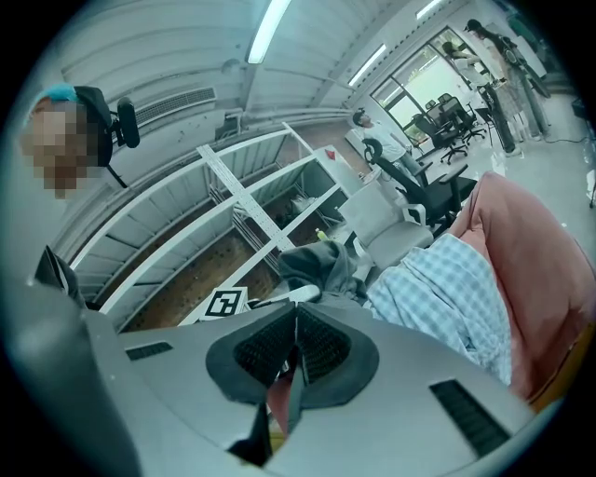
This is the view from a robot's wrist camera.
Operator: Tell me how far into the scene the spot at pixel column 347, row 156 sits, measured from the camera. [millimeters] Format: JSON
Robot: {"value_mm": 3184}
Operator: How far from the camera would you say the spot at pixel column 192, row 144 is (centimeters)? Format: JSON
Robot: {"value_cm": 133.9}
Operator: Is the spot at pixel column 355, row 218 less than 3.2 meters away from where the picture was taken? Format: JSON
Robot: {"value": true}
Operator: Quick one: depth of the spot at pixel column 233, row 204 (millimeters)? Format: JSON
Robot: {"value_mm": 962}
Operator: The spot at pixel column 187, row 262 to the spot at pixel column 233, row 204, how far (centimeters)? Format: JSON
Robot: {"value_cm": 85.5}
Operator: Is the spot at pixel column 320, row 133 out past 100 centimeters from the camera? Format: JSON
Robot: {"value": true}
